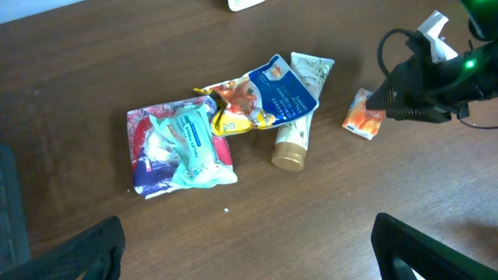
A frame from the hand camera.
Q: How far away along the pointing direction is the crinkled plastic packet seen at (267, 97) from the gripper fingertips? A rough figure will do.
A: About 0.32 m.
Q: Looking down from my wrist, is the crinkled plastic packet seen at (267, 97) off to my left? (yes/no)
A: No
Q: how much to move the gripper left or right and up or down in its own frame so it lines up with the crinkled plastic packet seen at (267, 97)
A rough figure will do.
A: 0.03 m right, 0.04 m down.
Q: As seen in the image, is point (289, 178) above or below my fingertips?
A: Above.
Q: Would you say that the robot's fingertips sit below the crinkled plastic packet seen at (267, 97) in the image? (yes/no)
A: Yes.
